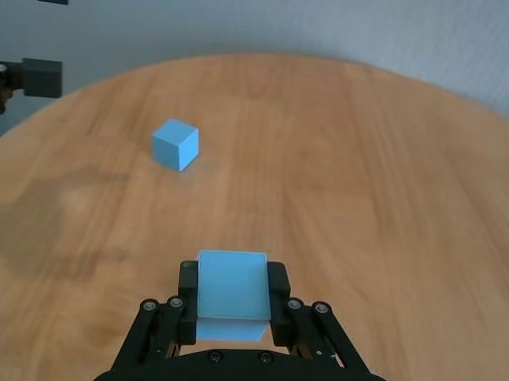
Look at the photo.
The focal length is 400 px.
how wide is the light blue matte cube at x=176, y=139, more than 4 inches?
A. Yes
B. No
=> B
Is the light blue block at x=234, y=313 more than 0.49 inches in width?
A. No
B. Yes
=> B
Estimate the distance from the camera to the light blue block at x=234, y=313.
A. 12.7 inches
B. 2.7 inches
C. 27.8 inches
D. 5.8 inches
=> D
